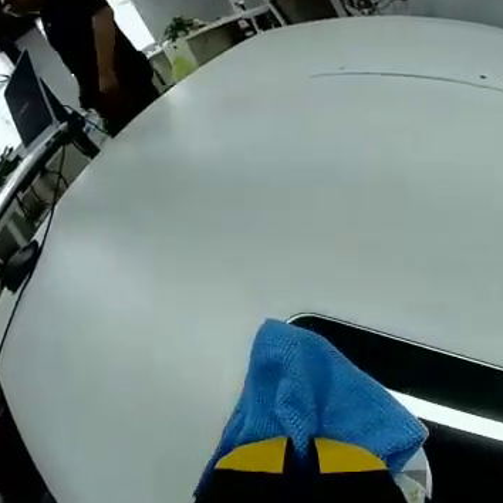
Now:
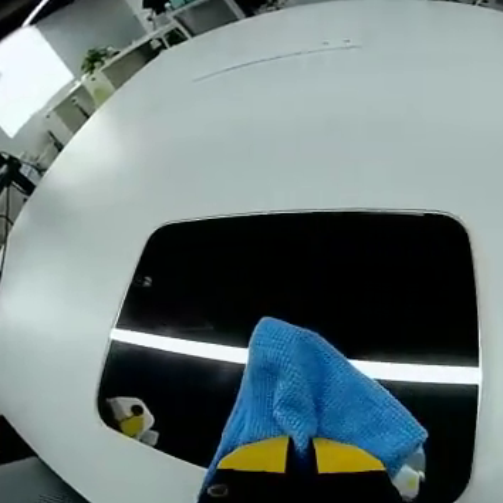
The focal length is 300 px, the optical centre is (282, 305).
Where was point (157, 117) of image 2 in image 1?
[269, 110]
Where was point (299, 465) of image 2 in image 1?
on the gripper
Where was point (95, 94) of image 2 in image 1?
[176, 64]
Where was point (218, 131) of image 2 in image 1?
[375, 165]
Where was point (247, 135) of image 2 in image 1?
[426, 192]
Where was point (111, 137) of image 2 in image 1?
[202, 119]
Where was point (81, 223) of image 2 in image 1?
[155, 236]
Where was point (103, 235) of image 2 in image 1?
[190, 273]
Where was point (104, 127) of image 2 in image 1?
[191, 103]
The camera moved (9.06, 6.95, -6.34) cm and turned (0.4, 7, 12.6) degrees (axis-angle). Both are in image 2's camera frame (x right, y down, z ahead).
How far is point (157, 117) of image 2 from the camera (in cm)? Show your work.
Same point in image 1: (269, 110)
Lens distortion: too large to triangulate
Depth ≈ 36.9 cm
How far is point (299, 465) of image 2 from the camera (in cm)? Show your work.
Same point in image 1: it moves with the camera, so can't triangulate
Depth ≈ 9.3 cm
